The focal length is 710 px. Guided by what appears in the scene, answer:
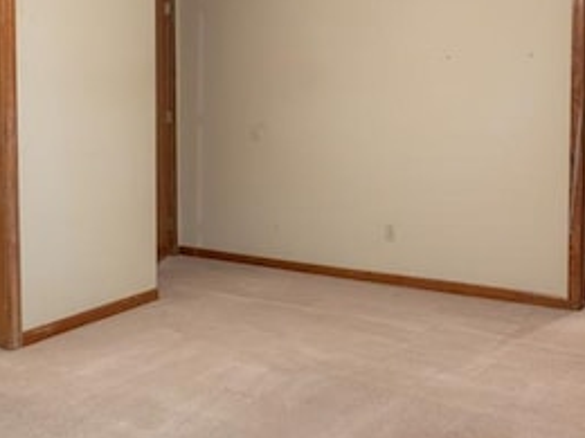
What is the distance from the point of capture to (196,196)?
5.33 metres

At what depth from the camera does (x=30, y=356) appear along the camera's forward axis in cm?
325

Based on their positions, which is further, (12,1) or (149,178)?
(149,178)

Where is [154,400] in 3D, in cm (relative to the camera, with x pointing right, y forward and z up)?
(-49, 271, -65)

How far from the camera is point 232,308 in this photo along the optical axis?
12.9 feet

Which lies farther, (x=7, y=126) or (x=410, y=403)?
(x=7, y=126)

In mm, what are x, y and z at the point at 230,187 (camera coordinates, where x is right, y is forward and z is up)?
(-429, 5112, 242)

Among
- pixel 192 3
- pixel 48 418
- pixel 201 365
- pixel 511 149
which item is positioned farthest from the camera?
pixel 192 3

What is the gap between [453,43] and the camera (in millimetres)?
3990

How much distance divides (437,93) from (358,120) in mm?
567

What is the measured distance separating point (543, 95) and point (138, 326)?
2.44m

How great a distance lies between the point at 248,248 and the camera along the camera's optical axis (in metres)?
5.09

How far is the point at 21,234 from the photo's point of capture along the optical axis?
334 cm

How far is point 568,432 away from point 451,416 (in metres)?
0.39

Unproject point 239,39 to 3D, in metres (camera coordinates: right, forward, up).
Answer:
(-0.36, 4.87, 1.27)

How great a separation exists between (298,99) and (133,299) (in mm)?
1668

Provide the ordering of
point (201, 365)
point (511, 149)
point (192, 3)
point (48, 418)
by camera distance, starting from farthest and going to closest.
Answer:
point (192, 3) > point (511, 149) > point (201, 365) > point (48, 418)

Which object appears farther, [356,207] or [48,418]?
[356,207]

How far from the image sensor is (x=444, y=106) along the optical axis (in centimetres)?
408

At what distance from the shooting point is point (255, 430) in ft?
8.03

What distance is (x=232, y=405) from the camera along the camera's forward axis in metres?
2.65

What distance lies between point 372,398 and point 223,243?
8.91ft

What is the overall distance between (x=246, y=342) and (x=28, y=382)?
0.92 metres
